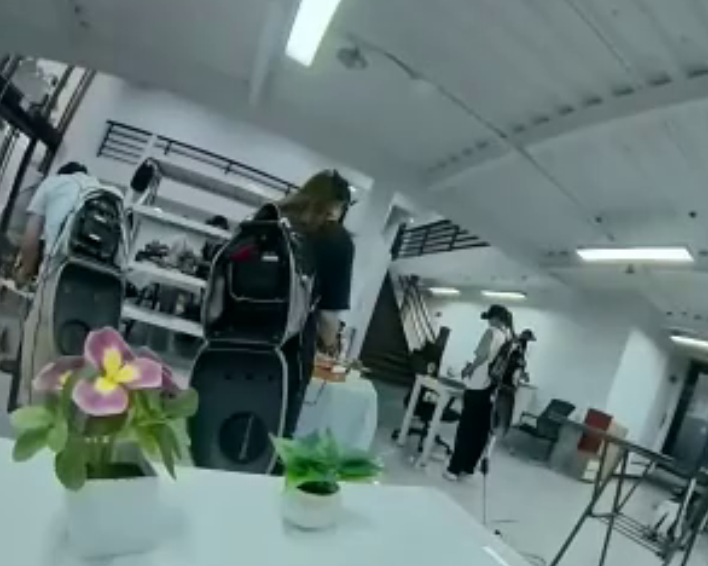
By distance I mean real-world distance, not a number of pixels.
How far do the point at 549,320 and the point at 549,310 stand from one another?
0.493ft

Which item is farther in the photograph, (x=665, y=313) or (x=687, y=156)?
(x=665, y=313)

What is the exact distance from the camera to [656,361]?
369.6 centimetres

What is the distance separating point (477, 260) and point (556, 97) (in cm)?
314.0

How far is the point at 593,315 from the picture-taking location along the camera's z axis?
417.2 cm

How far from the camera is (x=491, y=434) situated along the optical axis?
278.7 cm

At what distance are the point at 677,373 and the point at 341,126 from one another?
516.3 centimetres

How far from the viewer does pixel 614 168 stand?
8.312 ft

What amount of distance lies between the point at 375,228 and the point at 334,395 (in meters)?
2.471

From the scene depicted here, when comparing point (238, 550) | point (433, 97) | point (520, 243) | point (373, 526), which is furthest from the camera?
point (520, 243)

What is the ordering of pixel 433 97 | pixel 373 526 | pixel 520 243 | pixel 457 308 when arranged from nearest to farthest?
1. pixel 373 526
2. pixel 433 97
3. pixel 520 243
4. pixel 457 308

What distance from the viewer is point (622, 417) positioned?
3535 millimetres

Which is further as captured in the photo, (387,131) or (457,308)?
(457,308)

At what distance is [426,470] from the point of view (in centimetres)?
295.4

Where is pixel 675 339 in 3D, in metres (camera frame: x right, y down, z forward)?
(4.212, 0.466, 3.646)

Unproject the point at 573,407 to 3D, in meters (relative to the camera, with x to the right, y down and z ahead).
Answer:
(2.777, 1.499, 3.919)

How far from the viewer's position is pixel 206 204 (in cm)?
489.1

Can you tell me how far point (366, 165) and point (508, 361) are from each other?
8.599ft

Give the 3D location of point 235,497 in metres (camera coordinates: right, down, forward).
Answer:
(-0.149, 0.226, 0.384)

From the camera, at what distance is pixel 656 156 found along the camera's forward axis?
83.96 inches

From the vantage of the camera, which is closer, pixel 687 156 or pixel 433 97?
pixel 687 156

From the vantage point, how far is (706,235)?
2424 millimetres

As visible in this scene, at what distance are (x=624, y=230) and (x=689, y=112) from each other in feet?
6.682
